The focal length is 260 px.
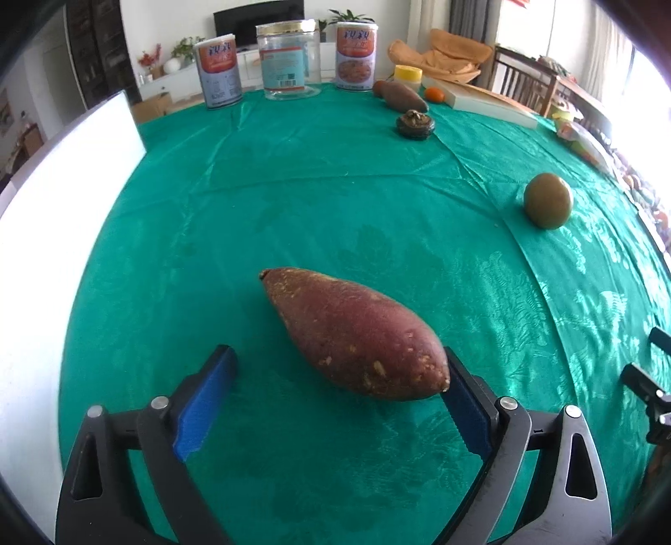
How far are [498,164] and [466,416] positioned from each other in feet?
0.857

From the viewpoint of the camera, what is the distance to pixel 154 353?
4.48 inches

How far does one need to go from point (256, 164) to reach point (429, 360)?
0.673ft

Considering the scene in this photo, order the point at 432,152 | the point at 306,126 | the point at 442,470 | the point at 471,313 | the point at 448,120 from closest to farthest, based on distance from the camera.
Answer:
the point at 442,470
the point at 471,313
the point at 432,152
the point at 306,126
the point at 448,120

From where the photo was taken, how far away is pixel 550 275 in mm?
141

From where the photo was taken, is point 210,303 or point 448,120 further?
point 448,120

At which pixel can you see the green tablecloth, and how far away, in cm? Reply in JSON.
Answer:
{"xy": [293, 188], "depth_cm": 18.4}

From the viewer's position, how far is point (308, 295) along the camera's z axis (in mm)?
102

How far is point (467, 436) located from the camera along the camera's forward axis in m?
0.070

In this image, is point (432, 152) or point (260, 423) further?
point (432, 152)

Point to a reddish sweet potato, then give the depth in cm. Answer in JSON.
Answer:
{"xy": [352, 330], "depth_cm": 8.9}

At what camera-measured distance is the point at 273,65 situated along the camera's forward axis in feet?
0.858

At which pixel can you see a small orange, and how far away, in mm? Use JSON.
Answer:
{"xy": [434, 93], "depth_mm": 306}

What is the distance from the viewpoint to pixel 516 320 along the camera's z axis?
124mm

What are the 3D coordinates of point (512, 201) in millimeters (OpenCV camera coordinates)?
(161, -68, 183)

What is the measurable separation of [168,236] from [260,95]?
0.313m

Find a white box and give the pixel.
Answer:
[50,188]

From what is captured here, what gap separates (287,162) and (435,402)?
8.10 inches

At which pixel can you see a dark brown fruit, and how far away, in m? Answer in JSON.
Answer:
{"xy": [414, 124], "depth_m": 0.218}

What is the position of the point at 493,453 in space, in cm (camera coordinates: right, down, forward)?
(4.5, 4.9, 4.9)

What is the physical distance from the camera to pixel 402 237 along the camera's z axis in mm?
157

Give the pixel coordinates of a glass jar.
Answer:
(289,59)

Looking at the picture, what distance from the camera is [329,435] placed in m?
0.097
